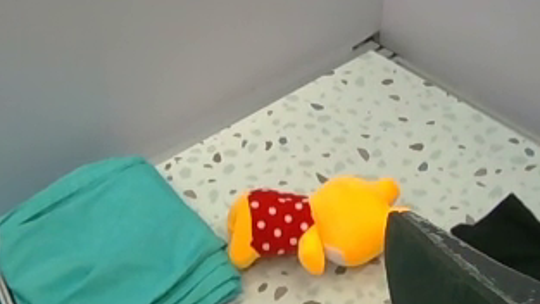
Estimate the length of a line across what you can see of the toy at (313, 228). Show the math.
Actual span: about 9.1 cm
Edges: (313, 192), (313, 273)
Span in the image = 273 - 192 = 81 px
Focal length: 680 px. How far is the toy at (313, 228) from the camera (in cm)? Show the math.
Depth = focal length * actual span / span in the image = 680 * 9.1 / 81 = 76.4 cm
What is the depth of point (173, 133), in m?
0.96
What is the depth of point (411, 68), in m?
1.06
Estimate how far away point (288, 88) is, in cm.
103.6
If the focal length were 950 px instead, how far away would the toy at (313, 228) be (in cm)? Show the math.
Depth = focal length * actual span / span in the image = 950 * 9.1 / 81 = 106.7 cm
